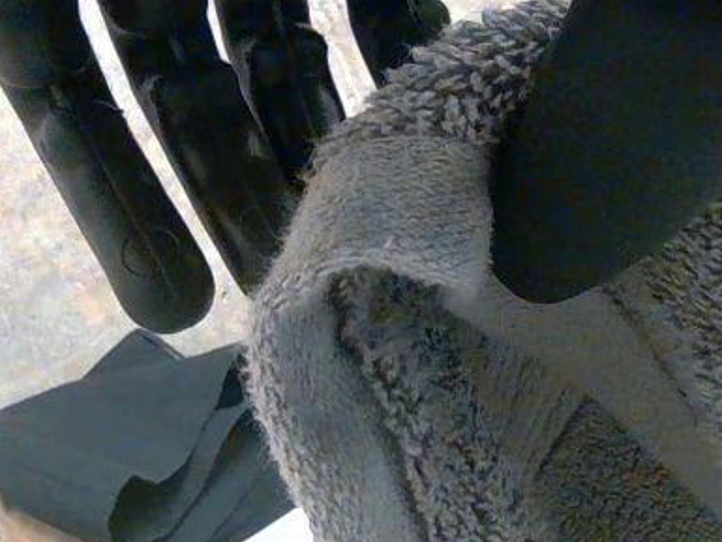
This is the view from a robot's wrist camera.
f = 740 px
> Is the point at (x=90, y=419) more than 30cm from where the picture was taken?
Yes.
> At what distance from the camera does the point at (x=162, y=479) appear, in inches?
Around 16.6in.
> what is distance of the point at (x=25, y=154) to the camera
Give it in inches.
Around 24.0in.
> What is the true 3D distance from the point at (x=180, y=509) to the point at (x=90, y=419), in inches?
Around 3.2in.
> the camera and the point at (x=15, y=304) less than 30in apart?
Yes.
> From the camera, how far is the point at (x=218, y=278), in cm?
Around 67.7cm.
